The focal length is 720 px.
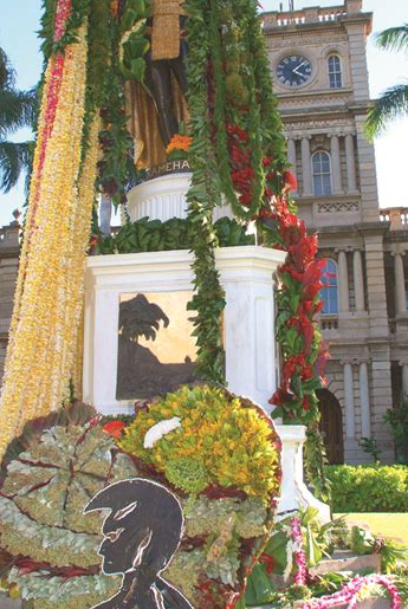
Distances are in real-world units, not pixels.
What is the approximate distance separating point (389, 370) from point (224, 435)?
26846 millimetres

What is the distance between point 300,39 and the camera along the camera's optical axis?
3340 centimetres

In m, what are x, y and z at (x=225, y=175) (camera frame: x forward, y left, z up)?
(6.32, -0.19, 1.13)

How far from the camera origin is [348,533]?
19.4 feet

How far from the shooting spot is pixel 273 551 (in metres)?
4.66

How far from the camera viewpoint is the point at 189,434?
329 centimetres

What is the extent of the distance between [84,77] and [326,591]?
15.6ft

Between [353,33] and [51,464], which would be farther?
[353,33]

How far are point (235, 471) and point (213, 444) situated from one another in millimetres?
154

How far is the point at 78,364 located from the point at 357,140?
27.7m

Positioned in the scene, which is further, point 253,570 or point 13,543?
point 253,570

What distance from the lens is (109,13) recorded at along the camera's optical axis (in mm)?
6876

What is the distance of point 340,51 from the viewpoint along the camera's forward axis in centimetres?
3315

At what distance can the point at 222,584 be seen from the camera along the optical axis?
10.6 feet

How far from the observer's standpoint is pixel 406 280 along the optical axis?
33653 mm

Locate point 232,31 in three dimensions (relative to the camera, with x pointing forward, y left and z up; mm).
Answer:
(6530, -259, 2492)

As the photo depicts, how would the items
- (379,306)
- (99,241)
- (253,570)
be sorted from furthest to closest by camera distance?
(379,306) > (99,241) > (253,570)

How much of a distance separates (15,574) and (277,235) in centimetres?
417

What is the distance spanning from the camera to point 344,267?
98.7 feet

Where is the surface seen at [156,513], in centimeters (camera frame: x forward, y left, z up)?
(318, 21, -92)

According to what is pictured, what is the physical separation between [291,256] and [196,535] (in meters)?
3.73

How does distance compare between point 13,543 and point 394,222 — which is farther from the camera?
point 394,222

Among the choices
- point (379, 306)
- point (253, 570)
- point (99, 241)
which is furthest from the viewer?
point (379, 306)
